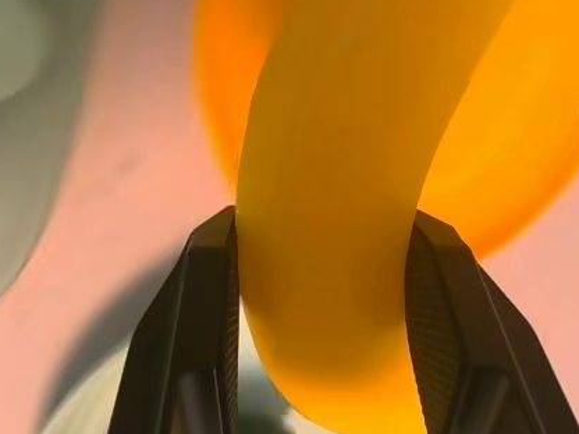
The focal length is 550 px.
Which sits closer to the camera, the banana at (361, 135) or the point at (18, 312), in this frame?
The banana at (361, 135) is nearer the lens.
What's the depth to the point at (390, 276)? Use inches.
The camera is 4 in from the point at (390, 276).
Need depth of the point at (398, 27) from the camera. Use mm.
92 mm or so.
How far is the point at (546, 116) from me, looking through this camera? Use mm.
Maybe 232 mm.
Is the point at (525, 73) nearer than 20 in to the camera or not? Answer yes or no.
yes
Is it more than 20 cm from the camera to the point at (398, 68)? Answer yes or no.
no
